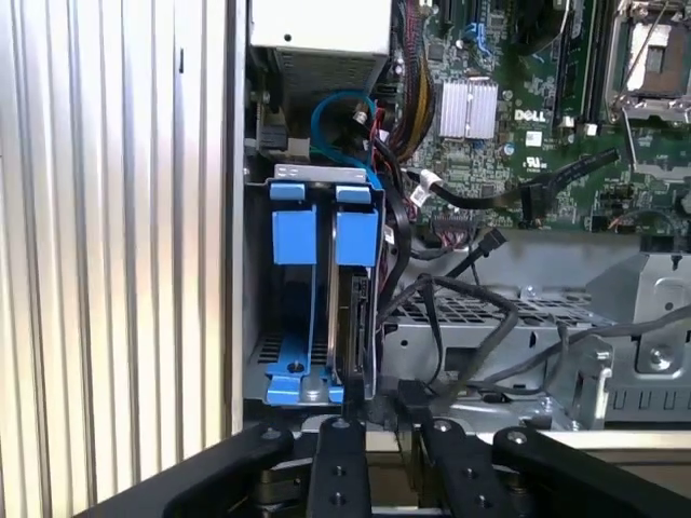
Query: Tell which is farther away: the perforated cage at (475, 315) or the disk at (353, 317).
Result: perforated cage
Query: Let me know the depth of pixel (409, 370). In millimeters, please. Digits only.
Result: 285
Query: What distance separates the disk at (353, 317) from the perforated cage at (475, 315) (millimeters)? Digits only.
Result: 127
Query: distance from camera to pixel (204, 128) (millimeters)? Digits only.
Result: 347
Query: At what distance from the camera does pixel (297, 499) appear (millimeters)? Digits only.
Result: 105
